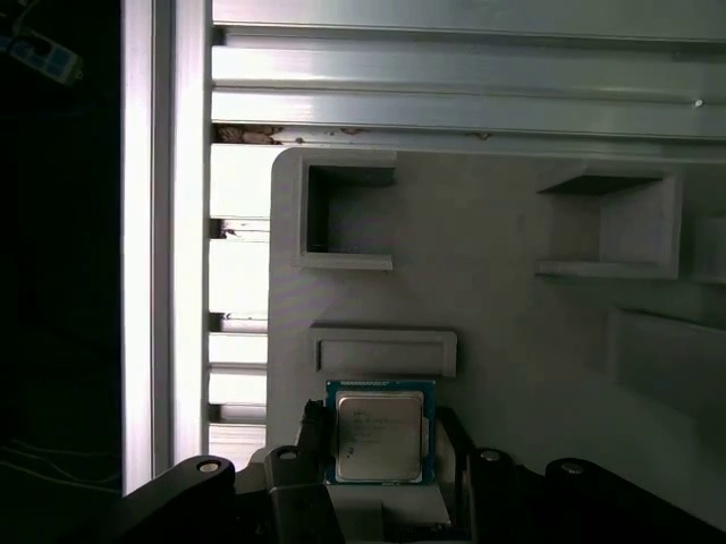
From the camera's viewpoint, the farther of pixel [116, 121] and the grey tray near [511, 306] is pixel [116, 121].
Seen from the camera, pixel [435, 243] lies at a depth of 18cm.
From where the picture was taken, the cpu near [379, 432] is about 15cm away.
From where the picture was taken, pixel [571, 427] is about 19cm away.
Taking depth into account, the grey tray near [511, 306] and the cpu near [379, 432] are 8cm apart.
